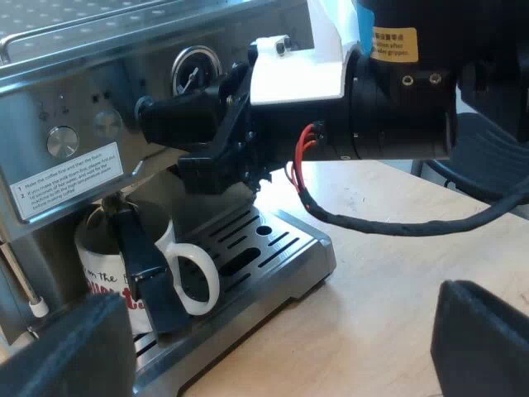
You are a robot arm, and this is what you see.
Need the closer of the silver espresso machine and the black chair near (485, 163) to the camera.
The silver espresso machine

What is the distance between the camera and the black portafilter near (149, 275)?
31.5 centimeters

